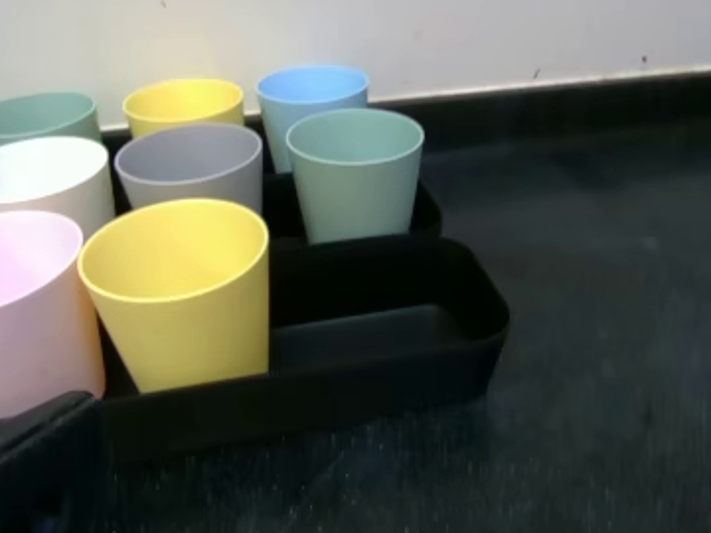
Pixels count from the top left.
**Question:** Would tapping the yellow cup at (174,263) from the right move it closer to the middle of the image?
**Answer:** no

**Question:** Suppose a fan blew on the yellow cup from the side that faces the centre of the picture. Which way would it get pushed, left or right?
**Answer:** left

